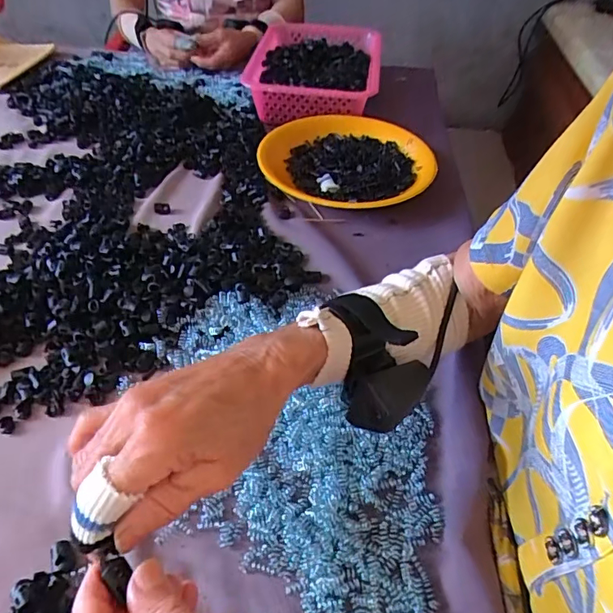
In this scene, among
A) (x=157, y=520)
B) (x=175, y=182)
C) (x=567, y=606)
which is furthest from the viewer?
(x=175, y=182)

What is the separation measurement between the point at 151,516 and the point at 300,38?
0.927m

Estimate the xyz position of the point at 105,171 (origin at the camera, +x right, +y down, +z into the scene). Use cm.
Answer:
(-28.0, -18.8, 65.6)

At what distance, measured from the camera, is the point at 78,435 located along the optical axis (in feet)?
0.868

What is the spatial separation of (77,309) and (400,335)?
328mm

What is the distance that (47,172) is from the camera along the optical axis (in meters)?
0.646

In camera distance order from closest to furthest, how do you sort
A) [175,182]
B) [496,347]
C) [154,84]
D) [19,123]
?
[496,347] → [175,182] → [19,123] → [154,84]

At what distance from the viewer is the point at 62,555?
1.096 ft

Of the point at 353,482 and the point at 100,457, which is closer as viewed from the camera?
the point at 100,457

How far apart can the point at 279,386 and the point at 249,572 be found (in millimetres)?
168

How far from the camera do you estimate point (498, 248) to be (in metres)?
0.313

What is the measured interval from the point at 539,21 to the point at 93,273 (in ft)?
5.569

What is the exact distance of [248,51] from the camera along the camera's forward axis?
0.954m

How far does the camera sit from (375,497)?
36.6 centimetres

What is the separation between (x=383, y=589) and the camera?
0.324 metres

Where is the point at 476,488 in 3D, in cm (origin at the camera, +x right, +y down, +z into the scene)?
(12.5, 13.4, 34.5)

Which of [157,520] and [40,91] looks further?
[40,91]

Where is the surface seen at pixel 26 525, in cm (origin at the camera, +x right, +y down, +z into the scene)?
(-20.6, 16.1, 35.1)

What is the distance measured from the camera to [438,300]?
362 millimetres

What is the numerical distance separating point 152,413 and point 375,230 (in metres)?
0.441

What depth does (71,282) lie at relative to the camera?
48.3cm

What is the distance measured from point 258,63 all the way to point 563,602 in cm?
82.6

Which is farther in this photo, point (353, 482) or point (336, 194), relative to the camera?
point (336, 194)
